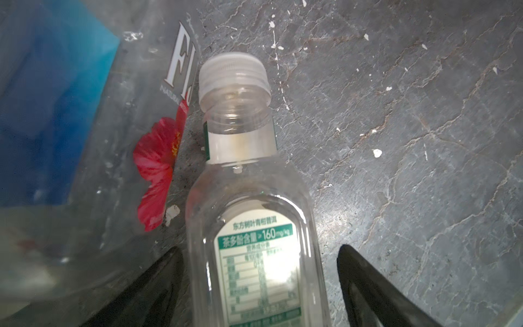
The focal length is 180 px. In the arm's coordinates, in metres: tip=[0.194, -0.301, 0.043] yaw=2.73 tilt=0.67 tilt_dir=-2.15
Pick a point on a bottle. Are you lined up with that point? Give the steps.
Bottle: at (258, 284)
Where the gripper would land if it went straight down: (260, 260)
Error right in the image ≈ -0.004 m
Error up in the image ≈ 0.002 m
Image right, in the arm's axes = (cos(yaw), sin(yaw)) = (cos(2.73), sin(2.73)) = (-0.916, 0.400)
Image up, in the arm's axes = (-sin(yaw), cos(yaw)) = (-0.400, -0.916)
Move = error right · image right + error up · image up = -0.004 · (-0.916, 0.400) + 0.002 · (-0.400, -0.916) = (0.003, -0.003) m
Target = tip + move = (0.194, -0.301) + (0.003, -0.003) = (0.197, -0.304) m
Length of the move = √(0.003² + (-0.003)²) = 0.004 m
Lined up (within 0.02 m)? 0.004 < 0.02, so yes
